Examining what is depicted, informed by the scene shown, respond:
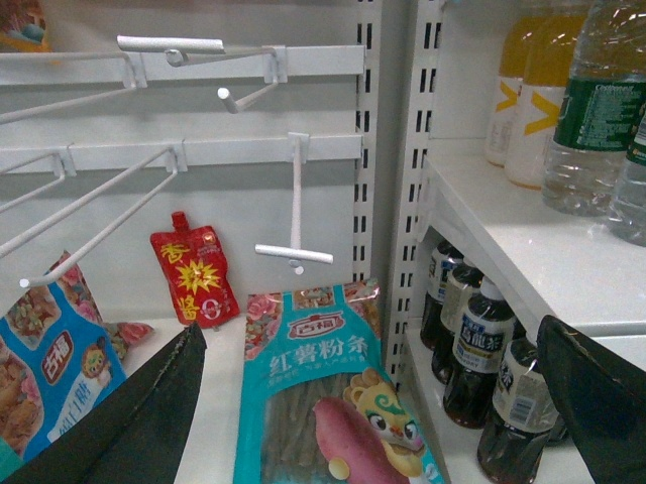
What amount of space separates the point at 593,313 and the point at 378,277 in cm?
42.4

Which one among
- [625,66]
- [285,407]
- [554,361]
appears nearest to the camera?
[554,361]

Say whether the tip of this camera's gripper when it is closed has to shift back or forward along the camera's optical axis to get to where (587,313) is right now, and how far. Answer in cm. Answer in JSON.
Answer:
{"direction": "forward", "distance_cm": 15.6}

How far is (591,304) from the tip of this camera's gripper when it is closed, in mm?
231

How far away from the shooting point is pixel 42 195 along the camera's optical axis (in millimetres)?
514

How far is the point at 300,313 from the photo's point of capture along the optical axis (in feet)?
1.938

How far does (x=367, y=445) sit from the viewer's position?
393 mm

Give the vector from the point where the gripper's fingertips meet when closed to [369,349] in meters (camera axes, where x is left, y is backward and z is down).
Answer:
(-0.039, -0.405, 0.098)

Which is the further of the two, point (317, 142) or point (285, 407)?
point (317, 142)

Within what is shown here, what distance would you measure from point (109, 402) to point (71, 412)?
33.0 cm

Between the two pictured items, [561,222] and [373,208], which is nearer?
[561,222]

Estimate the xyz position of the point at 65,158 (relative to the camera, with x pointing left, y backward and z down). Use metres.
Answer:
(0.314, -0.473, -0.111)

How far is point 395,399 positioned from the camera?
44.9 centimetres

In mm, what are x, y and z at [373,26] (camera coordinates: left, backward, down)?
(-49, -470, -265)

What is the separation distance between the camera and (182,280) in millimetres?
581

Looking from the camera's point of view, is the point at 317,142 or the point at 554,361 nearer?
the point at 554,361

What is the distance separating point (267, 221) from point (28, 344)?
323mm

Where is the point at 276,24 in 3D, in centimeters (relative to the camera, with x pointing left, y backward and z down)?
(6.2, -44.9, -25.6)

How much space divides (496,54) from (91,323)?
1.749ft

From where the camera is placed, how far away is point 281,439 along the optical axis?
415 millimetres

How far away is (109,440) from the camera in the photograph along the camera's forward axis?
6.4cm

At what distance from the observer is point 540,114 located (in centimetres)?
39.1

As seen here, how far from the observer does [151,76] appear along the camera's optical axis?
0.436 m

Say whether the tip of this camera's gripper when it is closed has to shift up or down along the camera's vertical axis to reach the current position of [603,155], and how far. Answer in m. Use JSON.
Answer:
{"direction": "up", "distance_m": 0.105}

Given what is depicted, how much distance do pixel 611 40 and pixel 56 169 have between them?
57.1 cm

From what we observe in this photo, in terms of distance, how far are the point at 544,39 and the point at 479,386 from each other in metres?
0.377

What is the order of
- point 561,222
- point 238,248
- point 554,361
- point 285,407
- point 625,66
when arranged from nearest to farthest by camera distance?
point 554,361, point 625,66, point 561,222, point 285,407, point 238,248
